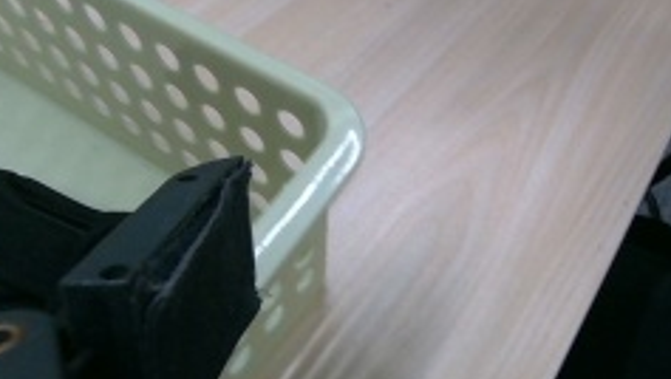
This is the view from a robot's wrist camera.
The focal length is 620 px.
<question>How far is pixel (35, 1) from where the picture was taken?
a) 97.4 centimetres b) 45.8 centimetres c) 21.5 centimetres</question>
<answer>c</answer>
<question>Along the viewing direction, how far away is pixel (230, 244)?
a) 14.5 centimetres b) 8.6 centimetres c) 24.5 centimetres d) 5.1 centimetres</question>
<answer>b</answer>
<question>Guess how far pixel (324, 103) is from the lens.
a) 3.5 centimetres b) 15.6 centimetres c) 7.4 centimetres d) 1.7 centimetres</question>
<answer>b</answer>
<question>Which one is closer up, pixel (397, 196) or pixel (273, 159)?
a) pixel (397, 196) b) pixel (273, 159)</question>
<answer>b</answer>
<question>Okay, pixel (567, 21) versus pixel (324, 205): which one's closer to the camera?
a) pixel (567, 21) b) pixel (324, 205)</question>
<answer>b</answer>
